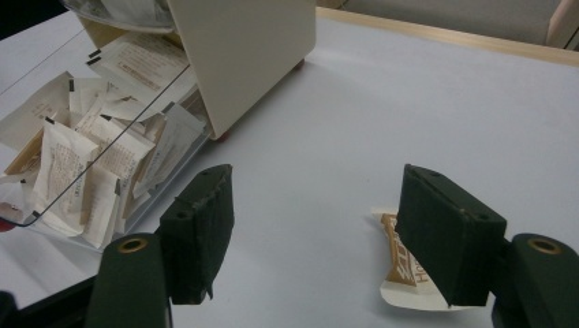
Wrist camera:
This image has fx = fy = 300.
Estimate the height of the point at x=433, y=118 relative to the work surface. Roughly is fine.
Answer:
0 centimetres
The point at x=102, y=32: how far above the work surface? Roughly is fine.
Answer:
8 centimetres
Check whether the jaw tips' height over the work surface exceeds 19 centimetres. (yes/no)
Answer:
No
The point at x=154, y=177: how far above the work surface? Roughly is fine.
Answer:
3 centimetres
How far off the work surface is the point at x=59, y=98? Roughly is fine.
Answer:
5 centimetres
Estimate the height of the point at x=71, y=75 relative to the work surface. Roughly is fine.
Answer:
6 centimetres
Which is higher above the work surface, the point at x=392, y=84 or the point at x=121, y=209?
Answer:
The point at x=121, y=209
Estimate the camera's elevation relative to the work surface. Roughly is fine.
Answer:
18 centimetres
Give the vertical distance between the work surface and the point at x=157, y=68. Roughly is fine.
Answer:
7 centimetres
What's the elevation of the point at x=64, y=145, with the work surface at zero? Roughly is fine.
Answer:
6 centimetres
